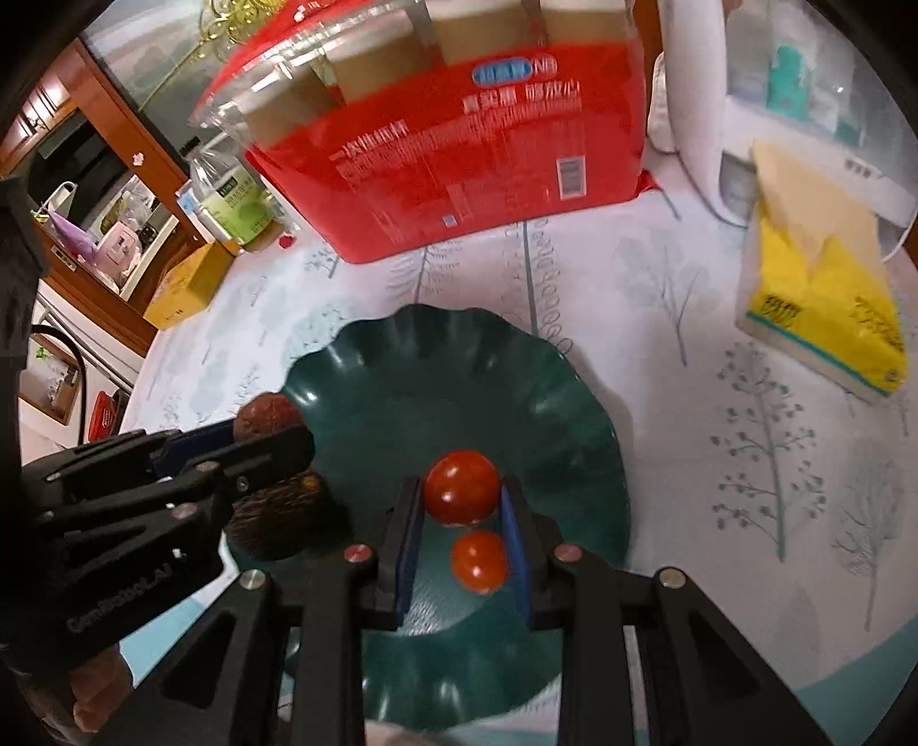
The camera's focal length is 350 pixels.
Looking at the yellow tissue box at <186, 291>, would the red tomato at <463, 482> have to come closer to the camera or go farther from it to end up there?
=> farther
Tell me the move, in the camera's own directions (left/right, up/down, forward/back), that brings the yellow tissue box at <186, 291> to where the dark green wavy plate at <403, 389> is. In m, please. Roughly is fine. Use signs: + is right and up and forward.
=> 0.34, -0.14, -0.14
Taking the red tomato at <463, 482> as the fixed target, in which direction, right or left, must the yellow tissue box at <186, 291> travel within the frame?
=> right
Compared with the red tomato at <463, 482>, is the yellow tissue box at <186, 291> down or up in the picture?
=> up
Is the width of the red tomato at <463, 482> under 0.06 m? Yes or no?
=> yes
